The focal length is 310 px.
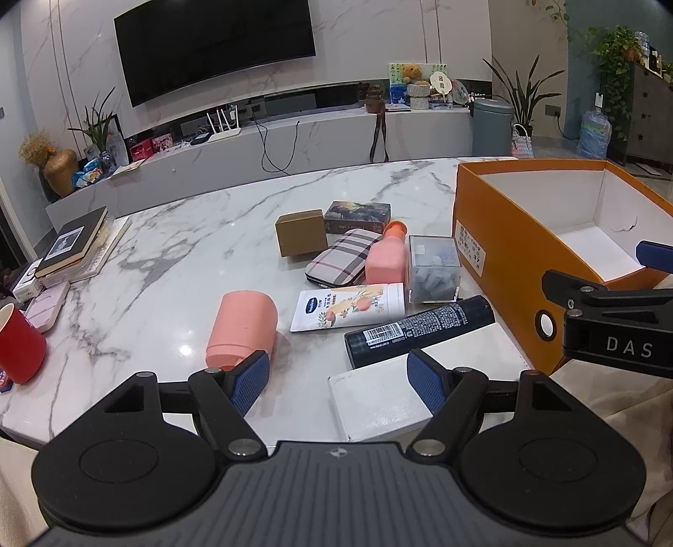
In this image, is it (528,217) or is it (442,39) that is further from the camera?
(442,39)

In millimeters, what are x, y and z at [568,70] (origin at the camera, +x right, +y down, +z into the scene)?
(1756, -1603, 1486)

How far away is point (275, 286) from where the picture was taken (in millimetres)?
365

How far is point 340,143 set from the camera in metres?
1.663

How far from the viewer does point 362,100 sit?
5.724 feet

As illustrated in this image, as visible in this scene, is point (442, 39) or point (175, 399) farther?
point (442, 39)

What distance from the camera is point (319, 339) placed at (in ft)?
0.972

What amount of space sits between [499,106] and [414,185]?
133.8cm

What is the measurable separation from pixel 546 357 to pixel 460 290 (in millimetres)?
127

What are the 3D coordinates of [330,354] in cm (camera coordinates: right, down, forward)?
(-0.7, 6.7, 28.1)

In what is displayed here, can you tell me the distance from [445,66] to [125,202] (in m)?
2.270

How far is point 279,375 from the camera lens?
10.60 inches

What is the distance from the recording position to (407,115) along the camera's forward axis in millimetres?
1580

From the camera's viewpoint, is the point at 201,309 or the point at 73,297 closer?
the point at 201,309

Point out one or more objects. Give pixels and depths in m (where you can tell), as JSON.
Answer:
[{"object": "pink case", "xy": [44, 309]}, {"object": "empty orange box", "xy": [501, 248], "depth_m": 0.262}, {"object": "red cup", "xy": [19, 343]}]

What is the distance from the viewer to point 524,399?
70 millimetres

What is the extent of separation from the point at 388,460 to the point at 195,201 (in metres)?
0.674

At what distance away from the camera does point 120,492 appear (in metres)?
0.037
